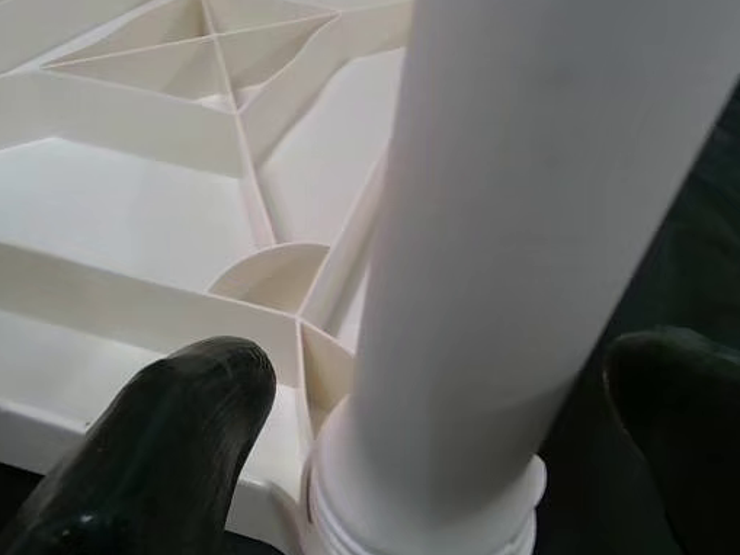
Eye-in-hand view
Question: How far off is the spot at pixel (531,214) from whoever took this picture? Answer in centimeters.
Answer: 6.1 cm.

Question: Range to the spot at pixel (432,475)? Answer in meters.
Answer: 0.089 m.

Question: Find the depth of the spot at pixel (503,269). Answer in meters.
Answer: 0.066 m.

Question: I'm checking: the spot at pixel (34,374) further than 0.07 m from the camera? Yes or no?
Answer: Yes.

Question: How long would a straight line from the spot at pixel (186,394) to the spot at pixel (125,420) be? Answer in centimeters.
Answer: 0.8 cm.

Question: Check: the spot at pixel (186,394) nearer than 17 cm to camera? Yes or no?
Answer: Yes.

